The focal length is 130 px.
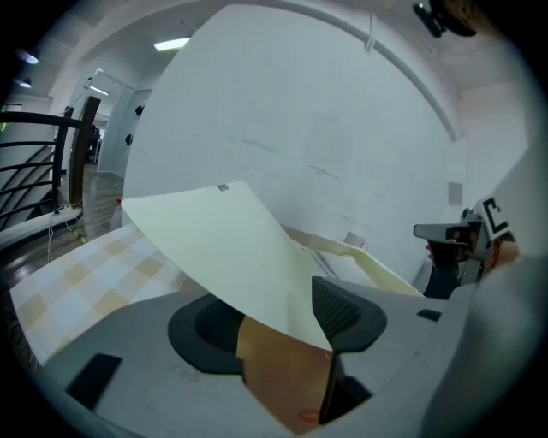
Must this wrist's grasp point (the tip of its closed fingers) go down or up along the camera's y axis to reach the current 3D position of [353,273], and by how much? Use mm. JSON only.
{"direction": "down", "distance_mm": 105}

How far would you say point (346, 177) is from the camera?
53.4 cm

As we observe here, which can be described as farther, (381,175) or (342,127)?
(381,175)

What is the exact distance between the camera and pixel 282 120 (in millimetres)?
458

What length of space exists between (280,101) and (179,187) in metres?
0.582

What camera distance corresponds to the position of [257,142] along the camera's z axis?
0.477 metres

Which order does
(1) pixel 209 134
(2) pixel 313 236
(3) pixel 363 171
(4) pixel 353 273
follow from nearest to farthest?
(4) pixel 353 273, (2) pixel 313 236, (1) pixel 209 134, (3) pixel 363 171

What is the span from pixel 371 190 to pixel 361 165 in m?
0.135

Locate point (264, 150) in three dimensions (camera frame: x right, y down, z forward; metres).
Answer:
(-0.048, -0.272, 0.488)

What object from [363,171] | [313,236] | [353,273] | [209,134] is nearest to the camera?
[353,273]

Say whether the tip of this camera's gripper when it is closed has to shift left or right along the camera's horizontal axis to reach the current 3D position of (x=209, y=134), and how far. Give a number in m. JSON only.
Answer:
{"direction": "left", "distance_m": 0.289}

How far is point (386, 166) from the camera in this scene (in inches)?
20.81

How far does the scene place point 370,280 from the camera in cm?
31.4

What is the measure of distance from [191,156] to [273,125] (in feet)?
1.228

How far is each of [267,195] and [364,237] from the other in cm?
55.9

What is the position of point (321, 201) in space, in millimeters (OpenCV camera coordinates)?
(202, -73, 555)

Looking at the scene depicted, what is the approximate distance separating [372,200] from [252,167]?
2.001 feet

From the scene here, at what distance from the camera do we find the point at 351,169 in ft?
1.726

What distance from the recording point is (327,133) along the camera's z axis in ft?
1.578

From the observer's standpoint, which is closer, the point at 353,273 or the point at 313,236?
the point at 353,273

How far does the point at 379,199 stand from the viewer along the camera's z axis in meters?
0.572

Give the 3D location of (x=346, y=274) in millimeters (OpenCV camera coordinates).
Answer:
(186, 149, 302)

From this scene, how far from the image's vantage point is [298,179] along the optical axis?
52.6 cm

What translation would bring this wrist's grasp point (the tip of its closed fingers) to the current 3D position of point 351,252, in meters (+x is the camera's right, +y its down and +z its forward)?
(0.261, 0.072, 0.305)

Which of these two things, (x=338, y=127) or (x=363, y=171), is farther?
(x=363, y=171)

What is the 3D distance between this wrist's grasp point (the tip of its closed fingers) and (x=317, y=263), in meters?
0.253

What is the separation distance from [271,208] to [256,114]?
40.6cm
